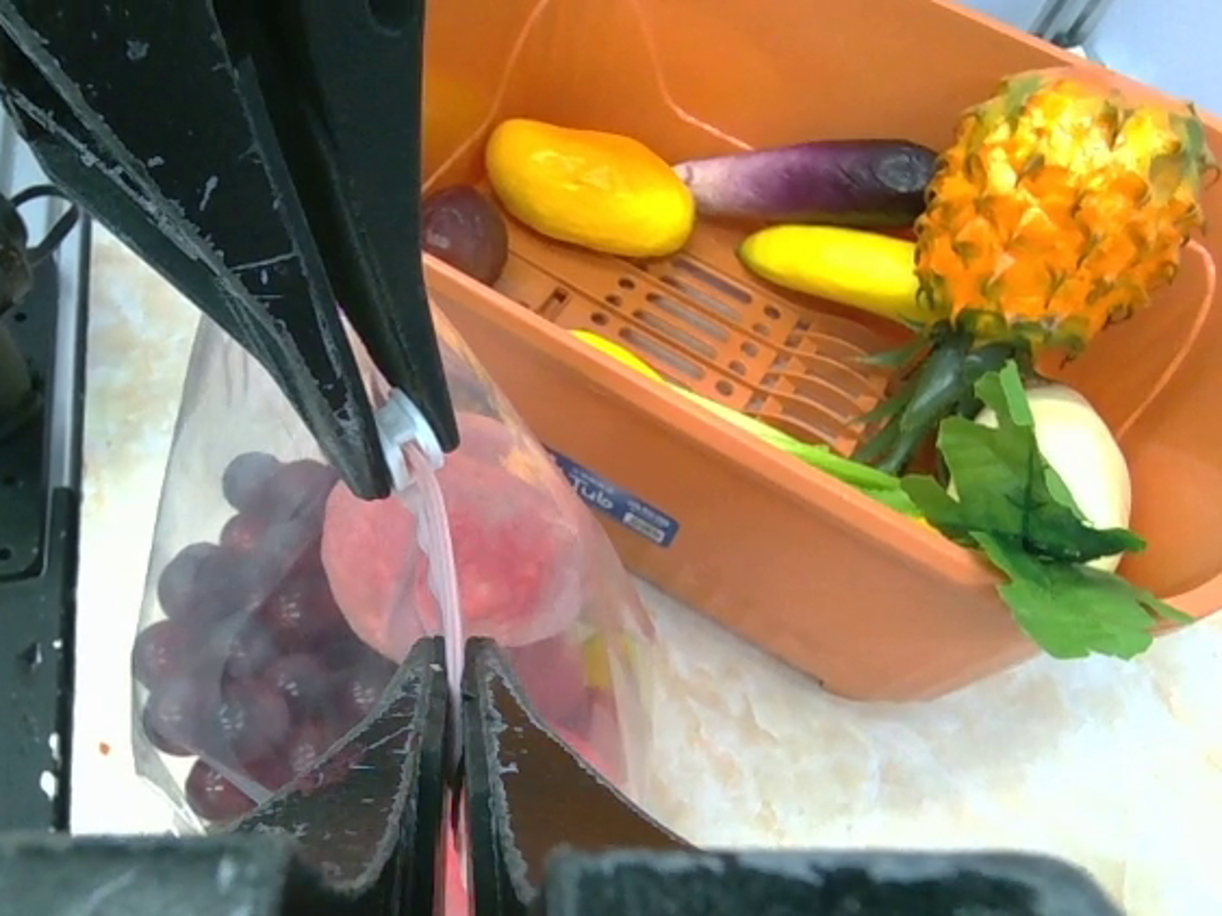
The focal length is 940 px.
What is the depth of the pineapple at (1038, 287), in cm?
36.2
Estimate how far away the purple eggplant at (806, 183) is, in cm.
47.0
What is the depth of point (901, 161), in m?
0.450
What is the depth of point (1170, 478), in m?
0.375
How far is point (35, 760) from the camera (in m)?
0.402
